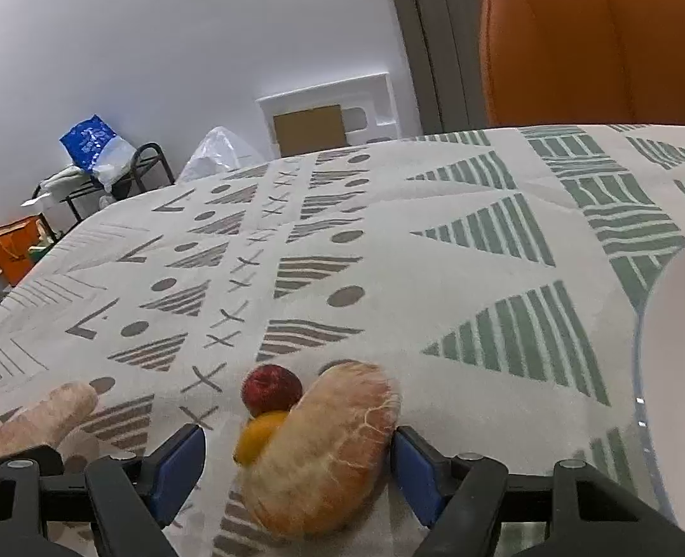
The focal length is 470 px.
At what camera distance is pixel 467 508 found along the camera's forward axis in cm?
7.2

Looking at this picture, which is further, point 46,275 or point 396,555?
point 46,275

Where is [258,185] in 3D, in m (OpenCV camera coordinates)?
(-0.070, -0.079, 0.394)

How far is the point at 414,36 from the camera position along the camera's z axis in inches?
55.04

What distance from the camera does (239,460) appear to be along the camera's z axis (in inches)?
6.34

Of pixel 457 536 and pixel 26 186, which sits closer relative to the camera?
pixel 457 536

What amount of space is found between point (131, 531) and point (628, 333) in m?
0.196

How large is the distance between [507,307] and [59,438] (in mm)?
206

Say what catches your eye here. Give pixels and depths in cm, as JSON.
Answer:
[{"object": "red fruit", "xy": [273, 388], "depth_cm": 18.0}, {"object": "small orange fruit", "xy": [257, 435], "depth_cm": 15.9}, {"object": "white plate", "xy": [664, 346], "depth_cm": 13.0}]

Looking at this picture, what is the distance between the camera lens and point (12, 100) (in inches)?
65.08

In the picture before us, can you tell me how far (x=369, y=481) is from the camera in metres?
0.144

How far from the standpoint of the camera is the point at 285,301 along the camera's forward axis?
24.5 centimetres

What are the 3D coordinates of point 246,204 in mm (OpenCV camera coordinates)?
(-76, -60, 372)

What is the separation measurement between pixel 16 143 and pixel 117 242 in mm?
2025

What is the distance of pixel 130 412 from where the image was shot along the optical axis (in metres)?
0.201

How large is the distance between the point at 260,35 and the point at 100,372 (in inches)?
59.97

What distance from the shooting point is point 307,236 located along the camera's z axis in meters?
0.289

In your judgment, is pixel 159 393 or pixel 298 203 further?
pixel 298 203
